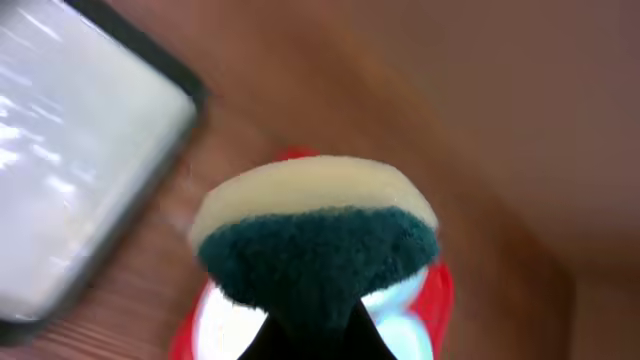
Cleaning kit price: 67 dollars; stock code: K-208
Question: What depth does the camera see the tray at (440, 291) at? Use centimeters. Just the number.
Answer: 57.4

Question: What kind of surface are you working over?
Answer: A brown, wood-like surface

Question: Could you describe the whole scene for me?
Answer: A two-toned sponge, cream on one side and dark green on the other, is close to the camera by the dark gripper. Behind it, out of focus, is a red object with white and pale blue parts on a brown surface. A shiny whitish object with a dark rim is on the left.

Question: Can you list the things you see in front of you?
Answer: I see a cream and dark green sponge, a red object with white and pale blue parts, a shiny whitish object with a dark rim, and a brown surface.

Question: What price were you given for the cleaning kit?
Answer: 67 dollars

